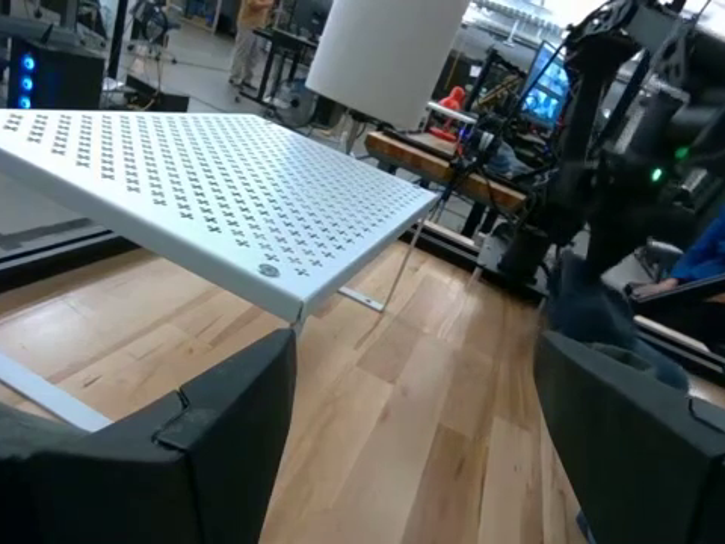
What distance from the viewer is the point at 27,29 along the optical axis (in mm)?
3033

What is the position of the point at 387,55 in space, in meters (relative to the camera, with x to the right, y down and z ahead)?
(0.030, -0.257, 0.580)

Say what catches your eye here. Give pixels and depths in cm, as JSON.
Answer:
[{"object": "white perforated rack", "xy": [188, 173], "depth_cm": 30.0}]

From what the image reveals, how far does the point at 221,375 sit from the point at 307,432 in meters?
0.281

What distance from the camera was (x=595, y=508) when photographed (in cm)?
8.2

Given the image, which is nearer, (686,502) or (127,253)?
(686,502)

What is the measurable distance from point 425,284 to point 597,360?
58.2cm

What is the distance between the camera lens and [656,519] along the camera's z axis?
67 millimetres

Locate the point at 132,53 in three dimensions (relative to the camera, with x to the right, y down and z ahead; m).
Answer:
(-1.851, -1.755, 3.958)

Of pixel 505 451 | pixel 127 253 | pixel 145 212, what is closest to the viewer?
pixel 145 212

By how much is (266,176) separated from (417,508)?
0.249 m

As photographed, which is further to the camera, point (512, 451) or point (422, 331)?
point (422, 331)

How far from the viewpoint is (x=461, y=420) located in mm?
413

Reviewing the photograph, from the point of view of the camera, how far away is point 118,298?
15.95 inches

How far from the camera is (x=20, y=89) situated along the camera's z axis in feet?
9.903

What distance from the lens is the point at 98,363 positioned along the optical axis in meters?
0.334

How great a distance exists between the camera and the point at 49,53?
291.0 cm

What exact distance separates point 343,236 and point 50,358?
21.1 centimetres
